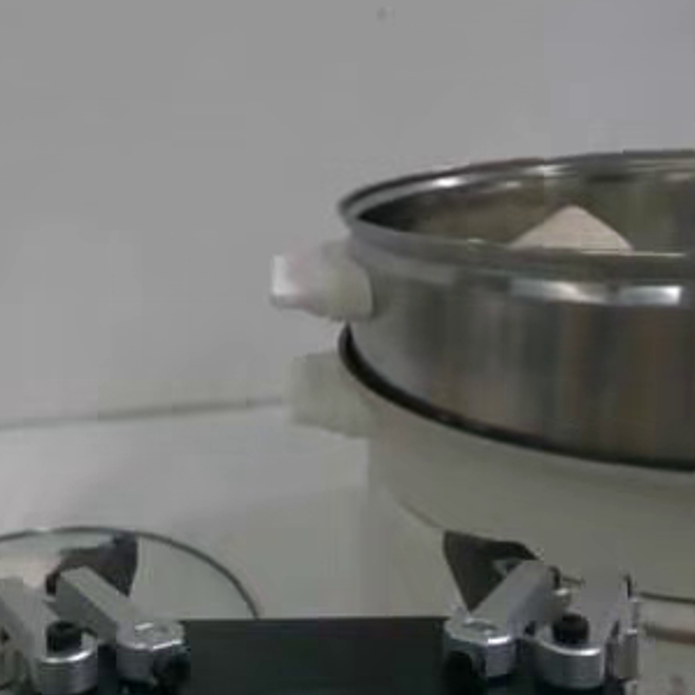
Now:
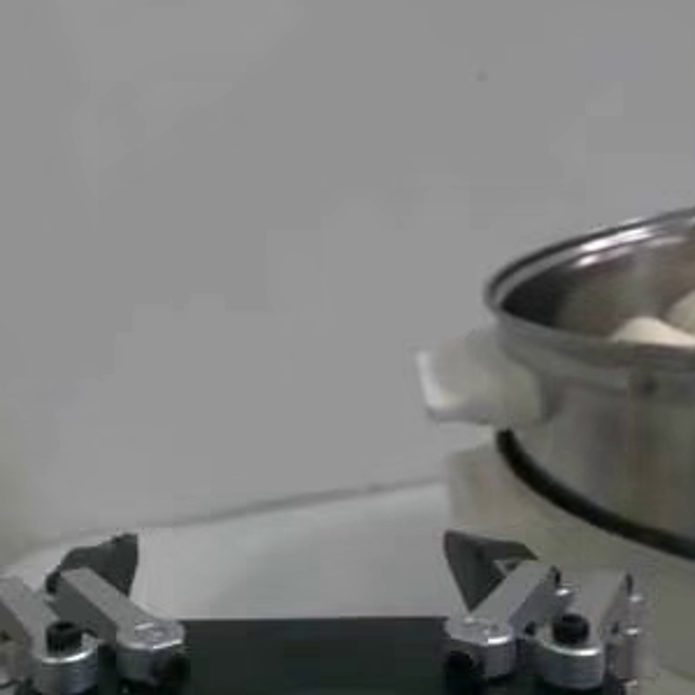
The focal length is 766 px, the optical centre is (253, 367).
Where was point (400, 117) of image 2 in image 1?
[296, 45]
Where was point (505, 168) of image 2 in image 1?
[388, 109]
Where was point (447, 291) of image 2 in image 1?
[324, 220]
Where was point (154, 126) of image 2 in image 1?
[54, 20]
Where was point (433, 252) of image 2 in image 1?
[314, 181]
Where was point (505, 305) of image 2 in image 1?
[362, 217]
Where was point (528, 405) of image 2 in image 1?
[361, 300]
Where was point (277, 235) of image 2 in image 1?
[168, 147]
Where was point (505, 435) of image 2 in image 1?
[345, 336]
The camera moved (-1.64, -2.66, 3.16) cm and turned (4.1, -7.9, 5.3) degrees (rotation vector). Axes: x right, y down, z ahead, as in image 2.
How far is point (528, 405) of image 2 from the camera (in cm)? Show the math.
In image 1: (361, 300)
Lens distortion: small
With the camera's turn undone = (361, 300) rotated by (-4.1, 7.9, -5.3) degrees = (466, 339)
Disparity in y = 339 - 405 = -66 px
Pixels from centre = 339 - 367 = -28 px
Depth = (focal length · move down - pixels from centre · move ahead) / disparity = (766 · (-2.66) - (-28) · 3.16) / (-66) = (-2037.56 - (-88.48)) / (-66) = -1949.08 / (-66) = 29.5 cm
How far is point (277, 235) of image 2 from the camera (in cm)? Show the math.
In image 1: (168, 147)
Lens distortion: small
With the camera's turn undone = (168, 147) rotated by (-4.1, 7.9, -5.3) degrees = (257, 210)
Disparity in y = 210 - 235 = -25 px
Pixels from centre = 210 - 367 = -157 px
Depth = (focal length · move down - pixels from centre · move ahead) / disparity = (766 · (-2.66) - (-157) · 3.16) / (-25) = (-2037.56 - (-496.12)) / (-25) = -1541.44 / (-25) = 61.7 cm
